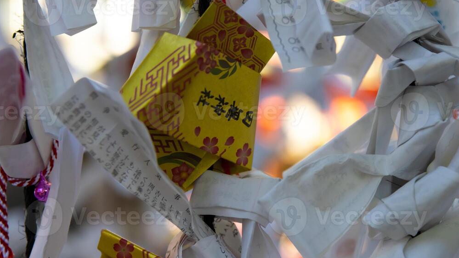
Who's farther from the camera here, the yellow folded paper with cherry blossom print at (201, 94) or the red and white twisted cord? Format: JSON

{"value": "red and white twisted cord"}

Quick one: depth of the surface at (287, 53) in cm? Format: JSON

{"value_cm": 30.7}

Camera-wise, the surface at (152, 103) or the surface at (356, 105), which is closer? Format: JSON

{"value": "surface at (152, 103)"}

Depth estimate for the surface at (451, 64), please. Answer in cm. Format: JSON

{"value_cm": 33.5}

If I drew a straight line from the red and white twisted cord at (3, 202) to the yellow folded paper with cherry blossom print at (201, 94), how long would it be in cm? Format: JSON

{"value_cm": 12.0}

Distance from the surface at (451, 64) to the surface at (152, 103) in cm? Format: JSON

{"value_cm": 11.9}

